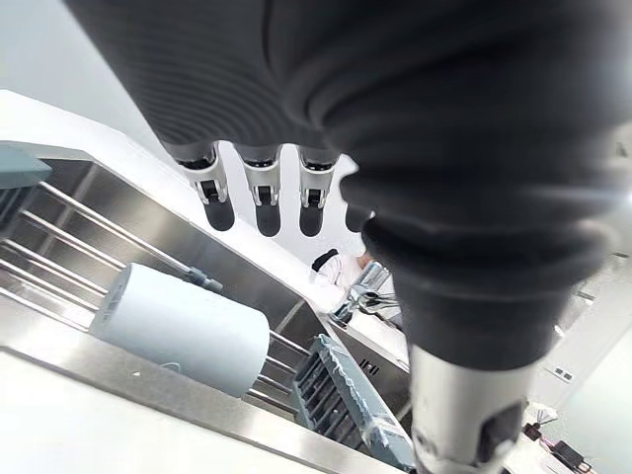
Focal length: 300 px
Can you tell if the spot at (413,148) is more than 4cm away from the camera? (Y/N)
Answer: Y
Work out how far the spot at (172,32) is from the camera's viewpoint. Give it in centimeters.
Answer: About 5.8cm from the camera.
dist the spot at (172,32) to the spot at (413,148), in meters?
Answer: ~0.052m
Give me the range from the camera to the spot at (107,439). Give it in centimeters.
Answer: The spot at (107,439) sits about 10.4cm away.
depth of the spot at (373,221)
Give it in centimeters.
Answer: 7.1cm from the camera.
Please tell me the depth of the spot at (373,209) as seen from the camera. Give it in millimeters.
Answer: I'd estimate 68mm.
